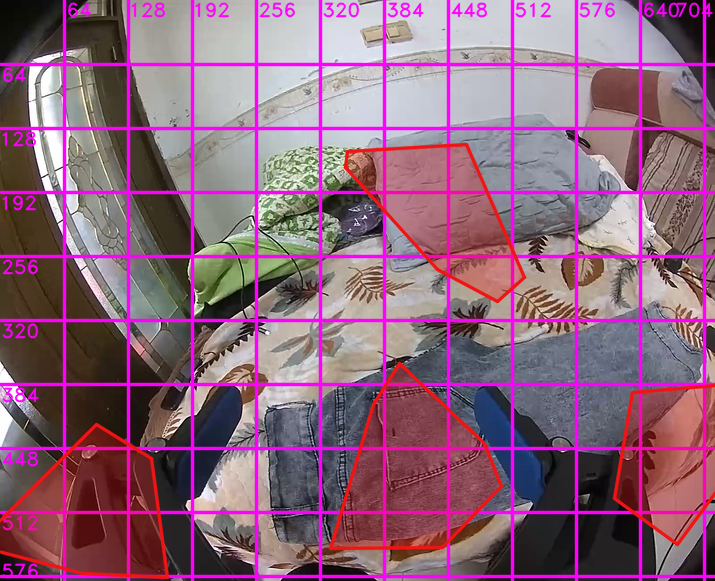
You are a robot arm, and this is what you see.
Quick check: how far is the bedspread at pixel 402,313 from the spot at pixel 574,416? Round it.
around 14 inches
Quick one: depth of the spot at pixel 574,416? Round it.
around 9 inches
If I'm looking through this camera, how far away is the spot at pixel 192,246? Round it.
around 42 inches
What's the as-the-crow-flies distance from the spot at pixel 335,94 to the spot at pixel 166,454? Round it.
around 43 inches
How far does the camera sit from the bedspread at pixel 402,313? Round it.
around 20 inches
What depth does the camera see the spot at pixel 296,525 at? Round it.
around 9 inches
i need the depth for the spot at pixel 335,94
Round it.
around 31 inches
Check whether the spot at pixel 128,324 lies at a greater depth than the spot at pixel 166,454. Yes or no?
yes
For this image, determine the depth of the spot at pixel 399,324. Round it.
around 19 inches
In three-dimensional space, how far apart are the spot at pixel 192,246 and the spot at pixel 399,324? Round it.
around 41 inches
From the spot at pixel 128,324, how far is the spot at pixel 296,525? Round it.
around 35 inches
